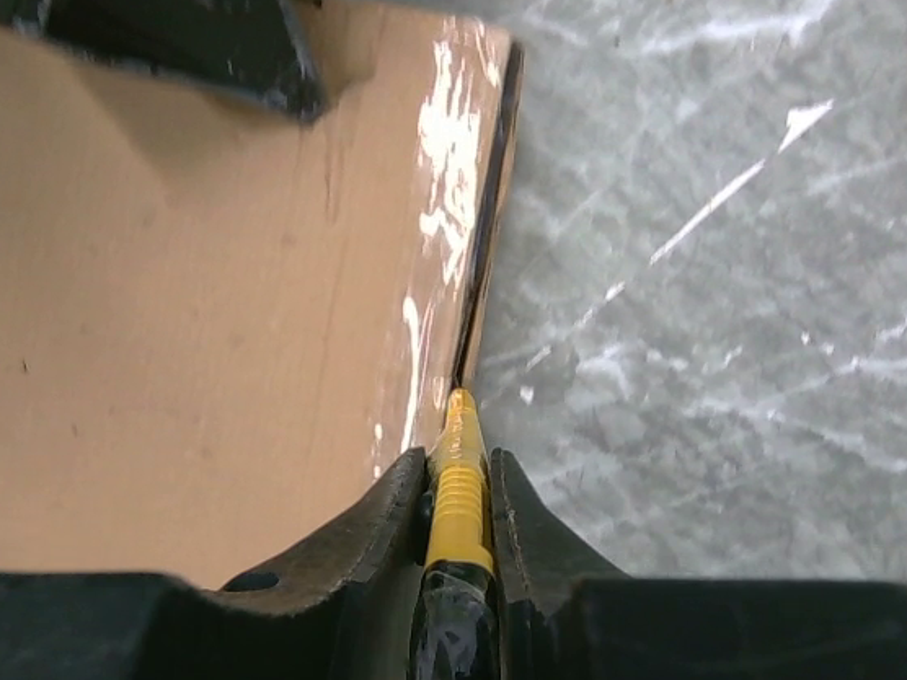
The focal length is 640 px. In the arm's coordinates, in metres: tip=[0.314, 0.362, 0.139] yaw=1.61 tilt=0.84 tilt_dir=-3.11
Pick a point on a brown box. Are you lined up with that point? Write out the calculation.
Brown box: pixel (212, 300)
Going straight down, the gripper lands at: (457, 465)
Gap right in the picture ~ -0.082 m
Gap up in the picture ~ 0.044 m
Picture right, in the arm's axes = (cos(yaw), sin(yaw)) = (cos(1.61), sin(1.61)) = (-0.039, 0.999)
Picture up, in the arm's axes = (-sin(yaw), cos(yaw)) = (-0.999, -0.039)
Move = gap right * picture right + gap up * picture up = -0.082 * (-0.039, 0.999) + 0.044 * (-0.999, -0.039) = (-0.041, -0.084) m
Goal = tip + move = (0.314, 0.362) + (-0.041, -0.084) = (0.273, 0.278) m
Distance to move = sqrt((-0.041)**2 + (-0.084)**2) = 0.093 m
Lined up (within 0.02 m)? 0.093 >= 0.02, so no
